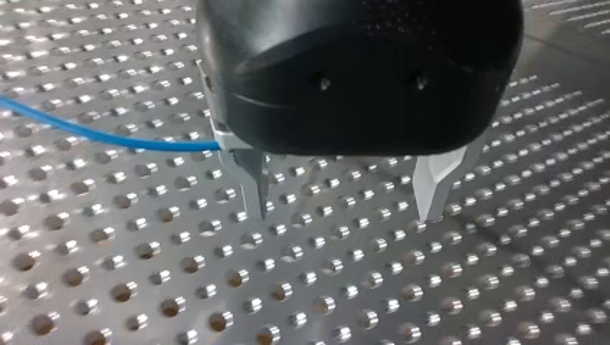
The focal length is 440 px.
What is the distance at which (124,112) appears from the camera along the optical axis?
9.39 inches

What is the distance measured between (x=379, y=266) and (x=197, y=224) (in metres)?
0.09

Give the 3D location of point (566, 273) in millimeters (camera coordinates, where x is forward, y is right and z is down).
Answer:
(244, 143, 51)

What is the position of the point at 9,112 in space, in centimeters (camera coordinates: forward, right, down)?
(21.8, -14.9, -3.5)

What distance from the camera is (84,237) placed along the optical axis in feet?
0.62

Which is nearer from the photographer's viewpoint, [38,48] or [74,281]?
[74,281]

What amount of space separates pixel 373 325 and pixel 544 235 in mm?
130

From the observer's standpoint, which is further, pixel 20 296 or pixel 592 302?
pixel 592 302

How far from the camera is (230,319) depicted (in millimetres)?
182

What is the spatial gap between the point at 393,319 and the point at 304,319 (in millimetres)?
42

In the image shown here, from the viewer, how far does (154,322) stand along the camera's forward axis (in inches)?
6.84

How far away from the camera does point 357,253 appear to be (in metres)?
0.21

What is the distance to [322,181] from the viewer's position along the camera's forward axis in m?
0.24

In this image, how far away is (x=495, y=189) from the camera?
0.27 metres

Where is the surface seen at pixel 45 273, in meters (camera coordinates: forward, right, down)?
(0.175, -0.105, 0.037)

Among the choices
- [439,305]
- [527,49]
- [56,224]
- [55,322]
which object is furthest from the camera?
[527,49]

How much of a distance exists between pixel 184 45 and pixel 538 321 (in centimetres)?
25.9

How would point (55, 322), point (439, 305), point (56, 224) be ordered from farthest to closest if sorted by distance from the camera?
point (439, 305), point (56, 224), point (55, 322)

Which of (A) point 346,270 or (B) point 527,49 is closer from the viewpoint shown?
(A) point 346,270

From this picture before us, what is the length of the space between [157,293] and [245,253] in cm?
4.1

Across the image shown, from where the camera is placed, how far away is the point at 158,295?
181 millimetres

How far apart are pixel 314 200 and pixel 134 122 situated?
0.10 metres

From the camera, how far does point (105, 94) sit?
243 millimetres
